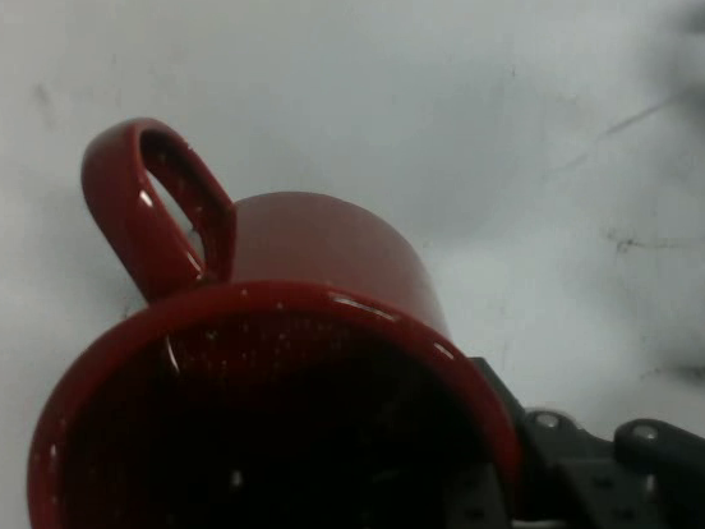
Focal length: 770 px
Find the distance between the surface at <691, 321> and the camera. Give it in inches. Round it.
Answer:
10 inches.
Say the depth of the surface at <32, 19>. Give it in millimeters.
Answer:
That's 248 millimeters.
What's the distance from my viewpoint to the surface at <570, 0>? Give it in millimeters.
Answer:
236 millimeters from the camera.
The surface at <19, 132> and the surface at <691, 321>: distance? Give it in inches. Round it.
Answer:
Roughly 9 inches in a straight line.
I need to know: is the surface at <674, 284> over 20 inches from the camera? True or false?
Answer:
false
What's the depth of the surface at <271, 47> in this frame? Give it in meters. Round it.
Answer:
Depth: 0.24 meters.
